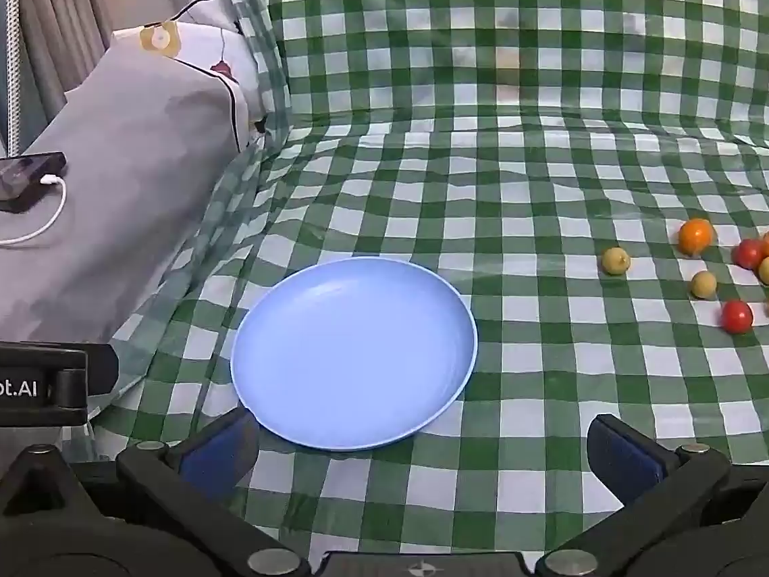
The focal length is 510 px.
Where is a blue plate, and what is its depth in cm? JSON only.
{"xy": [358, 351], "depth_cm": 41.2}
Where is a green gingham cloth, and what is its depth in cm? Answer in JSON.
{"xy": [520, 61], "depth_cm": 64.4}
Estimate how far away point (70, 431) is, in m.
0.306
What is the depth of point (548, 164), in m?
0.593
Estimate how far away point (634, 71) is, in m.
0.623
